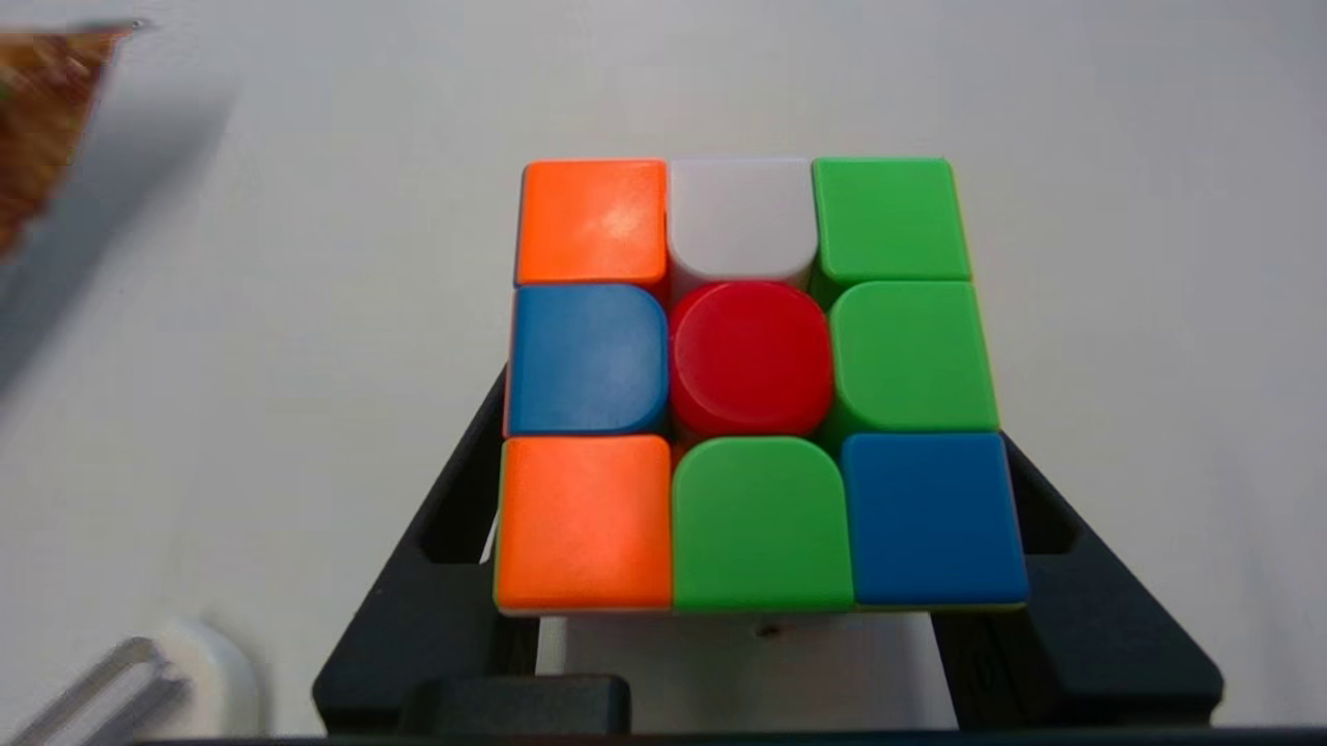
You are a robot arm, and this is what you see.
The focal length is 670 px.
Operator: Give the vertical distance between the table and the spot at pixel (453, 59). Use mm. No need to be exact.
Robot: 0 millimetres
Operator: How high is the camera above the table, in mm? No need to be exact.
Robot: 136 millimetres
